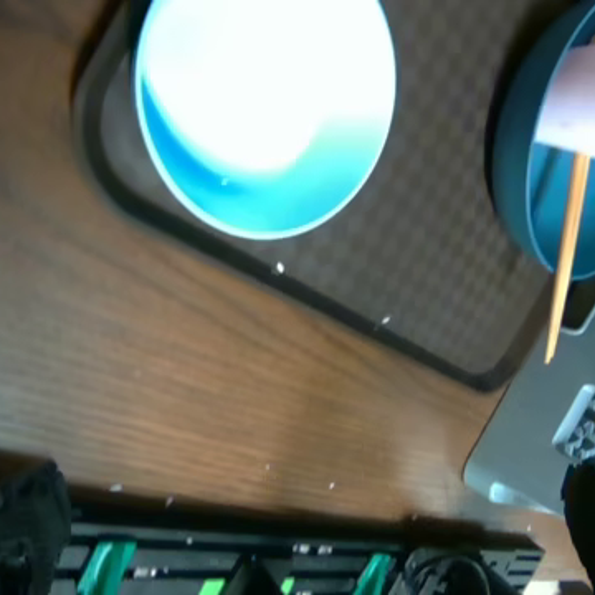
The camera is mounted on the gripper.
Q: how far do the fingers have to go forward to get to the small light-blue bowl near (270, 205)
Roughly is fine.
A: 18 cm
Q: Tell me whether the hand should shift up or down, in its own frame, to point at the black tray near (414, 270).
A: Down
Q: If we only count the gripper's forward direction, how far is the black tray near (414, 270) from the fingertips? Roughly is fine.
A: 27 cm
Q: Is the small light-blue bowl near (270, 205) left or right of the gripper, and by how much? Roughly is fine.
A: Left: 2 cm
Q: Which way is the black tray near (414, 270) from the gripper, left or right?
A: Right
